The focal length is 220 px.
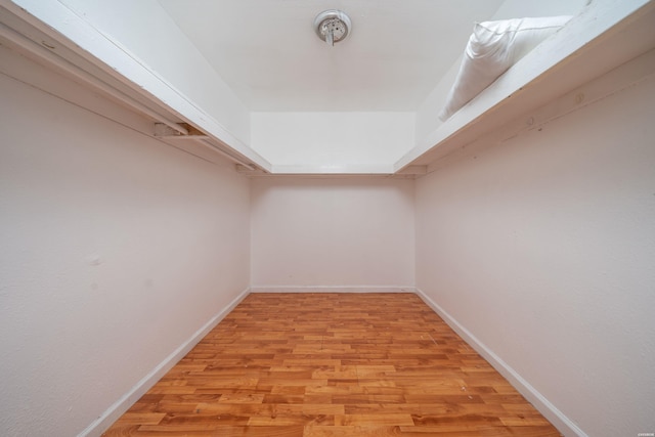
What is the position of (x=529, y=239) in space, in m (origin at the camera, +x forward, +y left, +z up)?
(1.29, -1.21, -0.13)

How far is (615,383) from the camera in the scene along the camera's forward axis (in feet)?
2.94

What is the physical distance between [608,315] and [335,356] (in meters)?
1.52

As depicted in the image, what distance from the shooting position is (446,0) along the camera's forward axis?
1.42 metres

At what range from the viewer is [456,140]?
177cm

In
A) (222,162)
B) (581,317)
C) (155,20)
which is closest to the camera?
(581,317)

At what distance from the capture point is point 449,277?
2176 mm

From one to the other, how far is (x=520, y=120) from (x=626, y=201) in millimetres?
714

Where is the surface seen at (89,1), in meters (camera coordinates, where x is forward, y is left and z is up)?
(1.04, 1.14, 1.04)

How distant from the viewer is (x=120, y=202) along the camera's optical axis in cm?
121

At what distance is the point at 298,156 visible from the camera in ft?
10.0

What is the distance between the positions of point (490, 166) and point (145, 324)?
2.62m

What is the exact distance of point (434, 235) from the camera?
8.24 ft

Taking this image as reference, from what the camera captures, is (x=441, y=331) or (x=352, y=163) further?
(x=352, y=163)

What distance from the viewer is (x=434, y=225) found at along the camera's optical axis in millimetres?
2512

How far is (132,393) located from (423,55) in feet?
10.6

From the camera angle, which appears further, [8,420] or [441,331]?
[441,331]

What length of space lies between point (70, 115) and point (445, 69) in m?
2.74

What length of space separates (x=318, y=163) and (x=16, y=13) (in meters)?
2.60

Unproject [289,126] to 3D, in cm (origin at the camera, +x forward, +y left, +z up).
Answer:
(304, 54, 130)

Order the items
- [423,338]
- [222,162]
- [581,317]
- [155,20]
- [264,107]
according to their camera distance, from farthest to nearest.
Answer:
[264,107] → [222,162] → [423,338] → [155,20] → [581,317]

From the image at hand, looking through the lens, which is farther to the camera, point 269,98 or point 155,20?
point 269,98

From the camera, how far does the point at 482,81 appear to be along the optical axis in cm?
110
